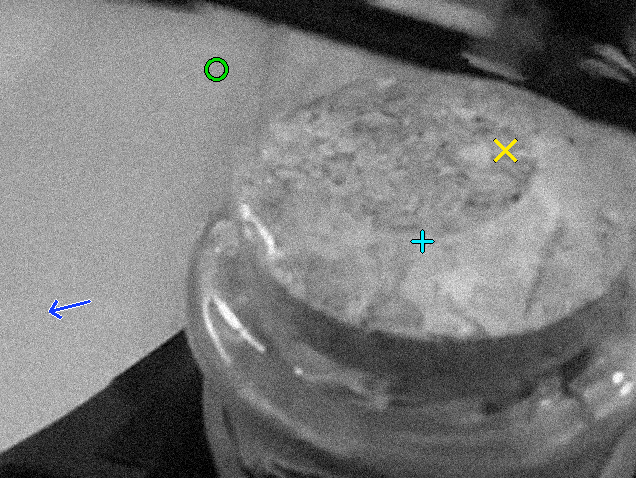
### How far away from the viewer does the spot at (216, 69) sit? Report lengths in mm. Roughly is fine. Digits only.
367

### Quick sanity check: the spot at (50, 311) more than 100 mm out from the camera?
yes

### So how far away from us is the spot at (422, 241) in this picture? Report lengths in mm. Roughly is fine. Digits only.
61

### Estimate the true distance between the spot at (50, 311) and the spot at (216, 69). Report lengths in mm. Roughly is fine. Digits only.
170

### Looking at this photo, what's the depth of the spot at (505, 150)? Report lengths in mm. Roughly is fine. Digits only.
68

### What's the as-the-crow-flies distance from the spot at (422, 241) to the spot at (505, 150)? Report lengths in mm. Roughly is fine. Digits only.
14

